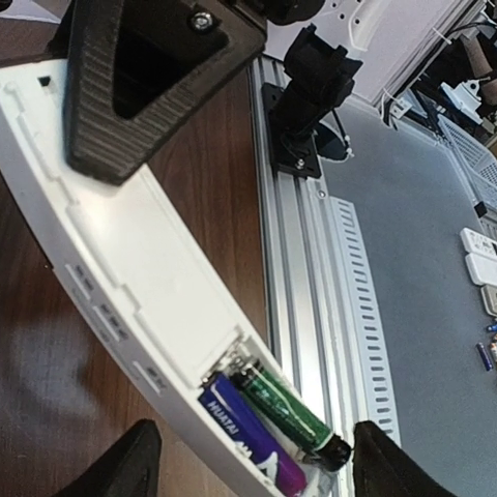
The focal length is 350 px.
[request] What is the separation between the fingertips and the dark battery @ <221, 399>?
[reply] approx 2.8 centimeters
